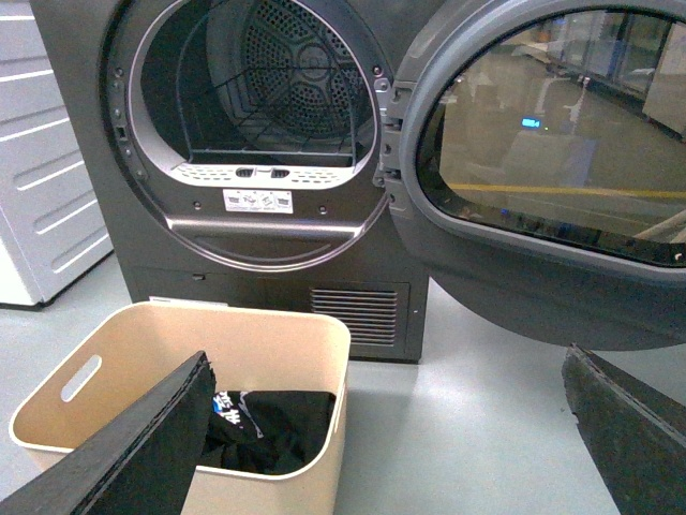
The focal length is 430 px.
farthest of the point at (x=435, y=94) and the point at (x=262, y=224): The point at (x=262, y=224).
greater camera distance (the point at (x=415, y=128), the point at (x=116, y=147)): The point at (x=116, y=147).
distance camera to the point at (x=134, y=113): 68 centimeters.
